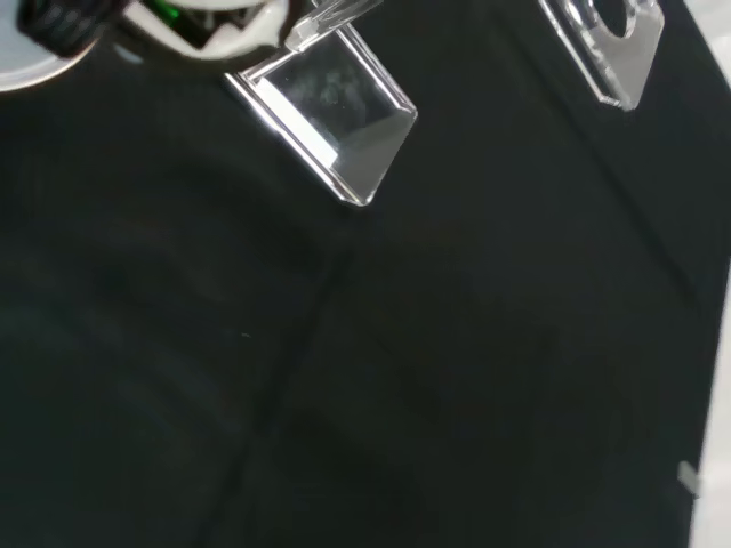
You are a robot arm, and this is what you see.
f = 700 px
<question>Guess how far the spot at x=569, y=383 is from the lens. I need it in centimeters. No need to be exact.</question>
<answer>I'd say 58 centimeters.</answer>
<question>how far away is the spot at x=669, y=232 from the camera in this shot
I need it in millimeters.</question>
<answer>The camera is 747 millimeters from the spot at x=669, y=232.</answer>
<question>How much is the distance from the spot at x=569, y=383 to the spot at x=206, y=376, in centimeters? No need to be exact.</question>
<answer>Roughly 34 centimeters in a straight line.</answer>
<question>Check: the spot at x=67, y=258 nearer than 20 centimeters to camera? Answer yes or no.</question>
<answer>no</answer>
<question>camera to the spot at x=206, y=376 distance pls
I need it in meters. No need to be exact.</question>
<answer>About 0.36 meters from the camera.</answer>
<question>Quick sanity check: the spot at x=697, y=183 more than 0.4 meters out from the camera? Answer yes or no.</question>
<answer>yes</answer>
